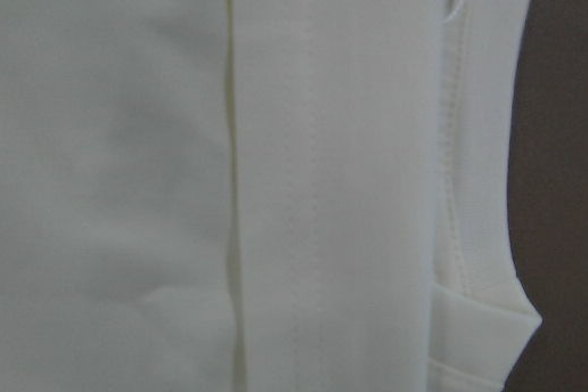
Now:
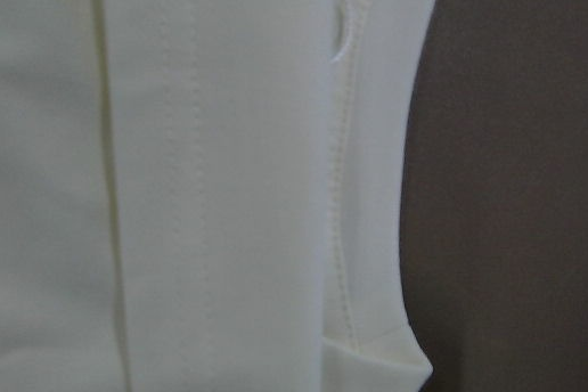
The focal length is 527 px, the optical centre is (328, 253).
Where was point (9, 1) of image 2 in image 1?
out of view
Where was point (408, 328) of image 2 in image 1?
[517, 281]
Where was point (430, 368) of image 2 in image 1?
[539, 319]
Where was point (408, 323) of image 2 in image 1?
[516, 276]
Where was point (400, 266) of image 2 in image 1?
[509, 218]
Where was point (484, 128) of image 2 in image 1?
[587, 85]
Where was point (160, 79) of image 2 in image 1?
[294, 37]
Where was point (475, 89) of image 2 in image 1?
[578, 48]
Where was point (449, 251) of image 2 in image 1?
[555, 205]
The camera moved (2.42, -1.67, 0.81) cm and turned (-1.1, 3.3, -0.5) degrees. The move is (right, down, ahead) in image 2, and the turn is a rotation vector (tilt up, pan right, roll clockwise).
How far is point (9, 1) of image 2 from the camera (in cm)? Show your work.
Match in image 1: out of view, so can't triangulate
Estimated depth ≈ 11.5 cm
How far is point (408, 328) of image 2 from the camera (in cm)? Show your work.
Match in image 1: (517, 281)
Lens distortion: small
Without the rotation = (517, 281) rotated by (1.1, -3.3, 0.5) degrees = (483, 272)
Disparity in x = 483 − 408 = 75 px
Pixels from centre = 483 − 328 = 155 px
Depth = (focal length × move right − pixels from centre × move ahead) ÷ disparity = (527 × 2.42 − 155 × 0.81) ÷ 75 = (1275.34 − 125.55) ÷ 75 = 1149.79 ÷ 75 = 15.3 cm
